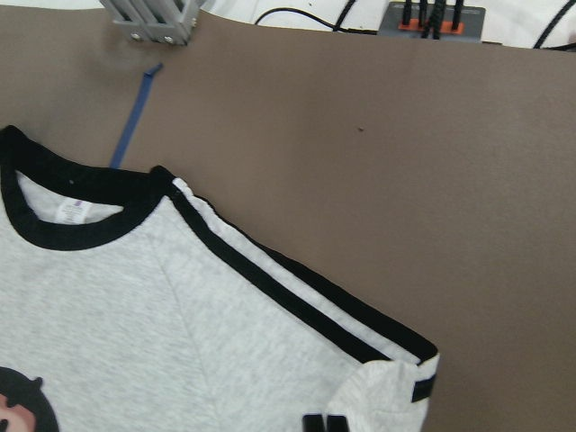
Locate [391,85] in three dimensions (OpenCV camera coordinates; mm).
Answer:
(74, -94, 301)

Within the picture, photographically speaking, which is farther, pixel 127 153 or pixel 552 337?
pixel 127 153

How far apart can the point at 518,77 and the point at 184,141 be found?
244 millimetres

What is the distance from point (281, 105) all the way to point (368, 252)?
13.0cm

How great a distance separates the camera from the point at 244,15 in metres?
0.370

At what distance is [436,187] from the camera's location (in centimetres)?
27.3

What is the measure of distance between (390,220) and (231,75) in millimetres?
173

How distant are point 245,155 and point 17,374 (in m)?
0.228

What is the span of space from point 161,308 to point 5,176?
19.1 centimetres

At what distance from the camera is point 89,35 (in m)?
0.382

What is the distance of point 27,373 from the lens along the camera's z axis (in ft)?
0.969

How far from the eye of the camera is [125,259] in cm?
30.5

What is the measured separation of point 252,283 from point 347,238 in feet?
0.229

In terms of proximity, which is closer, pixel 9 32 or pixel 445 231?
pixel 445 231

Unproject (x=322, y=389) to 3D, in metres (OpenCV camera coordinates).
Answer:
(0.020, 0.103, 0.245)

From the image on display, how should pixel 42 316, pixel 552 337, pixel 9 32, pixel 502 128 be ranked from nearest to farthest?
pixel 552 337
pixel 502 128
pixel 42 316
pixel 9 32

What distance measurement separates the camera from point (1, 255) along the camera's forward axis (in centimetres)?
33.1

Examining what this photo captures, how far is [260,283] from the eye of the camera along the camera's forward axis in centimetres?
27.2

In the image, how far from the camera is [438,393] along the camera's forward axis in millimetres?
237

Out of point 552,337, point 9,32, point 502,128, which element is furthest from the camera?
point 9,32

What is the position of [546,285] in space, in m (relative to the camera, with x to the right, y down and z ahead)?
(0.150, 0.041, 0.241)

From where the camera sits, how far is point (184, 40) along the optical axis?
344 millimetres

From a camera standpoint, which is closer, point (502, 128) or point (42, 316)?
point (502, 128)
